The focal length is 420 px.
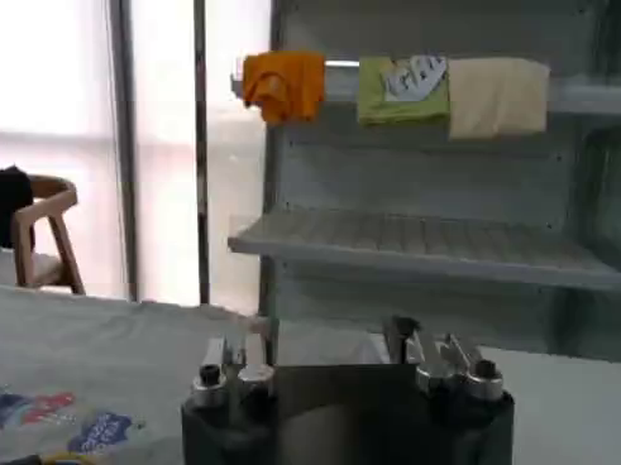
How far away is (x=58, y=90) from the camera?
1775 mm

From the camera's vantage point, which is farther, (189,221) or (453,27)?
(189,221)

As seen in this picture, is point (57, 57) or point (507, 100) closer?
point (507, 100)

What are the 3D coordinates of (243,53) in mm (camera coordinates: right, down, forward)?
(-239, -641, 1519)

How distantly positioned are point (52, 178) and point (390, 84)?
4.741ft

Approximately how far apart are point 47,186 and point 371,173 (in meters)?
1.289

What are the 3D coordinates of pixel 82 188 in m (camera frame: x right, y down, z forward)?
(-0.989, -0.189, 1.847)

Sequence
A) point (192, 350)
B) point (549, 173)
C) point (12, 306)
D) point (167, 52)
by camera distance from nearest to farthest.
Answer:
point (192, 350), point (12, 306), point (549, 173), point (167, 52)

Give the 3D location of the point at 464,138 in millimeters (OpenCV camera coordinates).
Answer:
(320, -194, 858)

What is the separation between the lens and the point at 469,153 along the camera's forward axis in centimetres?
121.4

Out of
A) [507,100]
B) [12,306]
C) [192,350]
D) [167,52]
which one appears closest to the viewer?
[192,350]

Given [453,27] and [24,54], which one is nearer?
[453,27]

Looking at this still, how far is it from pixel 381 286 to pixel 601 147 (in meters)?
0.716

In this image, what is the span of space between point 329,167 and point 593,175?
743 millimetres

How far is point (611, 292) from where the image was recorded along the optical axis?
37.28 inches

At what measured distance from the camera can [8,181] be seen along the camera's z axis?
5.322 feet

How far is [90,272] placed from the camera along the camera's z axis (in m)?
1.931

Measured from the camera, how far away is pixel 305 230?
43.11 inches

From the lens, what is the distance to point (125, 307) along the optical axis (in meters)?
0.479

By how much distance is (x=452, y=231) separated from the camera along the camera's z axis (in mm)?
1127

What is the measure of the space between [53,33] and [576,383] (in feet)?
6.866

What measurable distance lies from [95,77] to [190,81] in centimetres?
43.2

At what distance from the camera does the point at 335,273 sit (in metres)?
1.332
